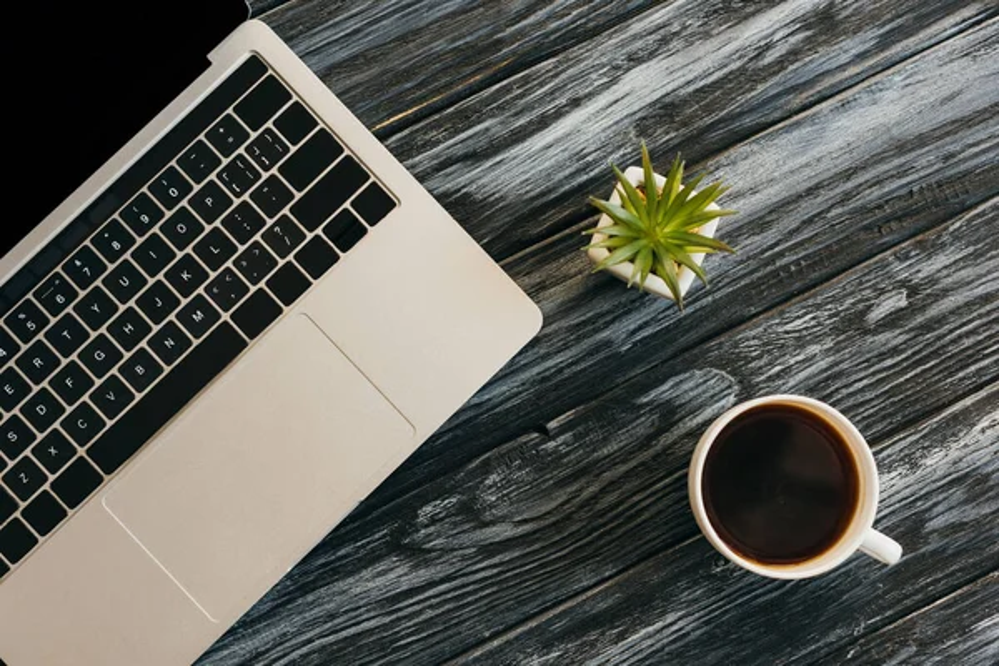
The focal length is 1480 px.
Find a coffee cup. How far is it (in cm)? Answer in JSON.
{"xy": [788, 488], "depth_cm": 70.2}
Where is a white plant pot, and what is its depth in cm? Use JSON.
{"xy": [628, 265], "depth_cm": 70.3}
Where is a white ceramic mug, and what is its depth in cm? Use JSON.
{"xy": [859, 518], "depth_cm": 68.2}
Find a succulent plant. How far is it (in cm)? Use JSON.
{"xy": [660, 225], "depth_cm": 68.4}
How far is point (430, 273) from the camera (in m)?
0.692
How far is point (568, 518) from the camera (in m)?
0.735
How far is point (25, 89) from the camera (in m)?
0.645
